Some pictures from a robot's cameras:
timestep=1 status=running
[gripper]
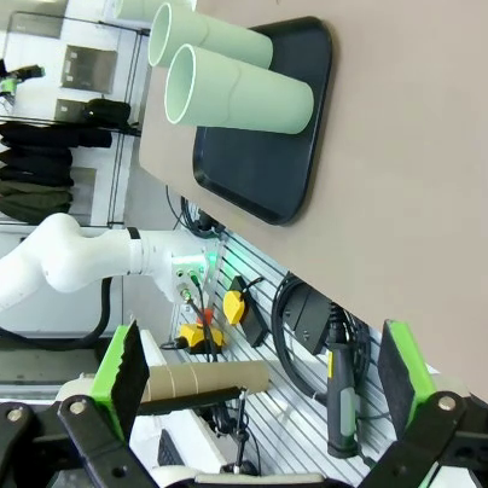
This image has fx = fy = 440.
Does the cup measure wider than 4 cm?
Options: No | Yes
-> Yes
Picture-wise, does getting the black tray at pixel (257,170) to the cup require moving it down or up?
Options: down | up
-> up
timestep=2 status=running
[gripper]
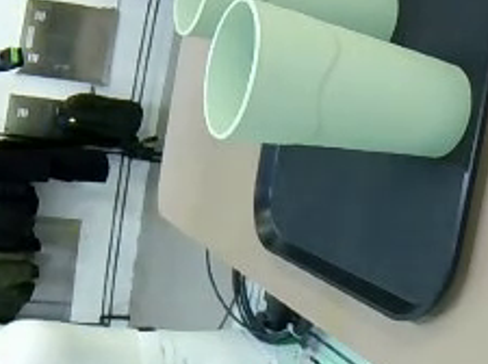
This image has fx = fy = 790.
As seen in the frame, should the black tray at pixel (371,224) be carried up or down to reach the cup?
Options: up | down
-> up
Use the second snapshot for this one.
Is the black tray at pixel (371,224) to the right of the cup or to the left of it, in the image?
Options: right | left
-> right
